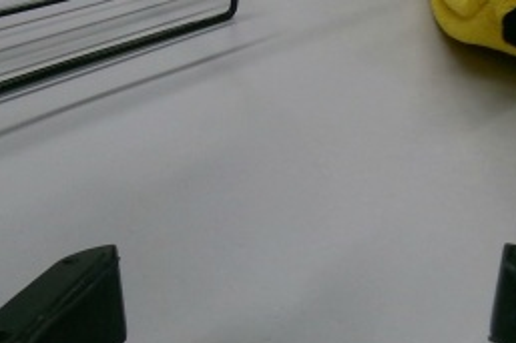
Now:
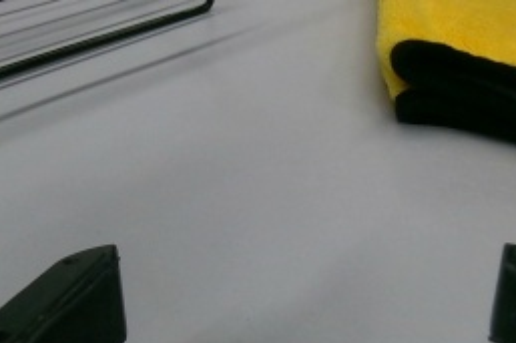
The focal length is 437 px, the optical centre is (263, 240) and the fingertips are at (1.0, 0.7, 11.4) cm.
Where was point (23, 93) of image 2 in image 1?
[41, 101]
